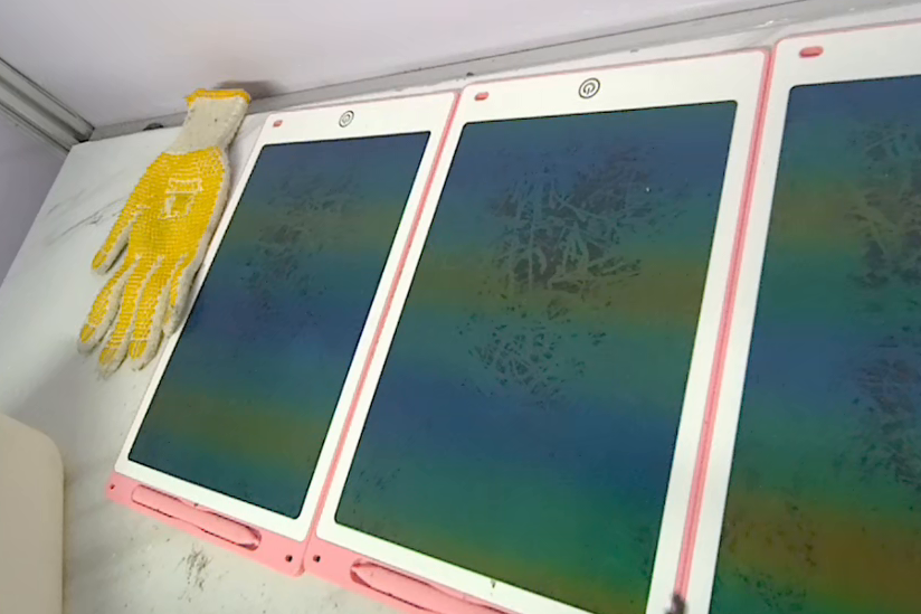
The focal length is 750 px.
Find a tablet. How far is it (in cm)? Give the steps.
Pixel: (226, 455)
Edge pixels: (202, 536), (343, 105)
Size in pixels = √((343 - 202)² + (536 - 105)²) = 453 px
Physical size ≈ 28.9 cm
Distance = focal length × physical size / size in pixels = 750 × 28.9 / 453 = 47.8 cm
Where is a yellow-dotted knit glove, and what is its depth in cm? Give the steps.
Pixel: (151, 251)
Edge pixels: (109, 372), (207, 91)
Size in pixels = √((207 - 109)² + (372 - 91)²) = 298 px
Physical size ≈ 23.4 cm
Distance = focal length × physical size / size in pixels = 750 × 23.4 / 298 = 58.9 cm
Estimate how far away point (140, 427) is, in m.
0.51
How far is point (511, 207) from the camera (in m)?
0.43
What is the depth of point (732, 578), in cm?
28.5
